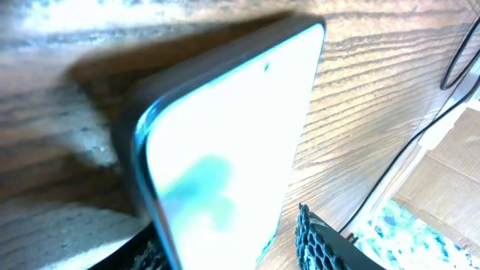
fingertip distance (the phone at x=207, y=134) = 47 mm
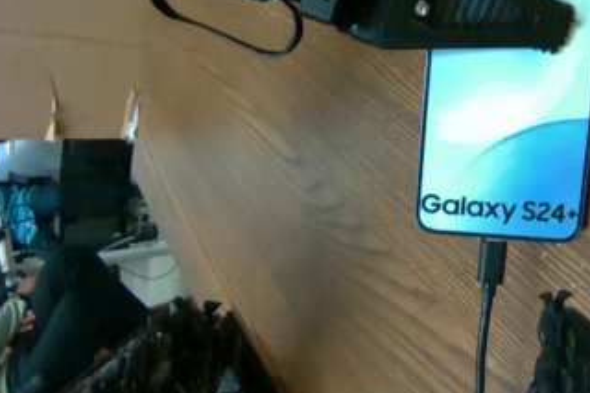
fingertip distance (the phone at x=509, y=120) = 188 mm
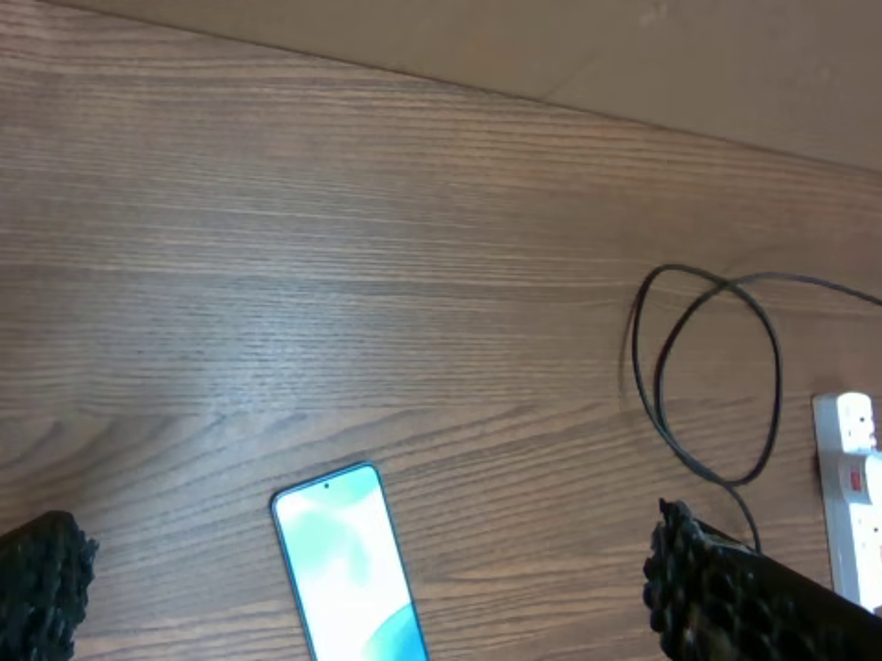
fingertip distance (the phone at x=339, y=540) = 314 mm
